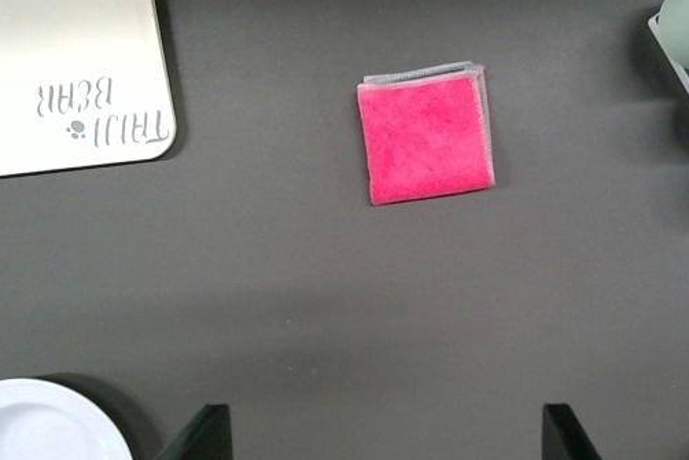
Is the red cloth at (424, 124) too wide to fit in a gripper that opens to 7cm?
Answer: yep
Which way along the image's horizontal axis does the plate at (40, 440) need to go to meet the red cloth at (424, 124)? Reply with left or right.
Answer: right
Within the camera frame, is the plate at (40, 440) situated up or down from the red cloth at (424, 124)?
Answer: down
